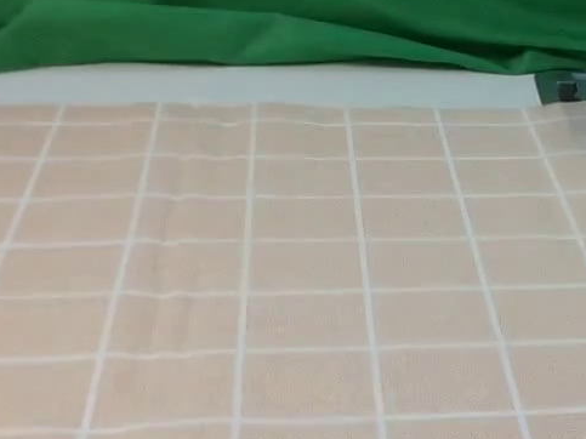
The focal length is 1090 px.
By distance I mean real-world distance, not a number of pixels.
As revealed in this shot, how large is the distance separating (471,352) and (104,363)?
0.414ft

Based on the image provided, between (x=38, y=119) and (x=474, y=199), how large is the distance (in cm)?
21.7

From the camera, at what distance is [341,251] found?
450mm

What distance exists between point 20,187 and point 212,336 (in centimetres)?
14.6

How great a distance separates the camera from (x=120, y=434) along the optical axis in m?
0.355

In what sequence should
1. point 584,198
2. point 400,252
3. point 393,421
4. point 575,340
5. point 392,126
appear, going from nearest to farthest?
point 393,421 < point 575,340 < point 400,252 < point 584,198 < point 392,126

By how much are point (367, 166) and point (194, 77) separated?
0.453ft

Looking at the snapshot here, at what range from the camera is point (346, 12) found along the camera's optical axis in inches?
24.71

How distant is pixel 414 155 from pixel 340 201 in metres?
0.058

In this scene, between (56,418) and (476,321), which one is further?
(476,321)

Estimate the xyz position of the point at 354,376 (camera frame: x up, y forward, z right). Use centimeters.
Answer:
(-5.4, 37.7, 2.1)

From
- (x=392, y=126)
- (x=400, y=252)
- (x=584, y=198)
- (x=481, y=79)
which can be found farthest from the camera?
(x=481, y=79)

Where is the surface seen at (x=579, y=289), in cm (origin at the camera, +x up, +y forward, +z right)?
(-2.7, 42.1, 11.2)

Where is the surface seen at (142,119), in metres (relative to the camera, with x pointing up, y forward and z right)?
(0.049, 0.562, -0.072)

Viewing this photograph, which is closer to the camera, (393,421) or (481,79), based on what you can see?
(393,421)

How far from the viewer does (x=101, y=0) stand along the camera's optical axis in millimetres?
629

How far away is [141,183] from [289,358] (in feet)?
0.482

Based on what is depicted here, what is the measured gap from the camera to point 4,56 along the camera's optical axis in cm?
61.4

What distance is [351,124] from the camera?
55.9 centimetres

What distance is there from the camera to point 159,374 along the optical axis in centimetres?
38.2

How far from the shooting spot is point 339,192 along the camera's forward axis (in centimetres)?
49.4

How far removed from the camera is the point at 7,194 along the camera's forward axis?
49.6cm

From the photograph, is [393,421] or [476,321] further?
[476,321]
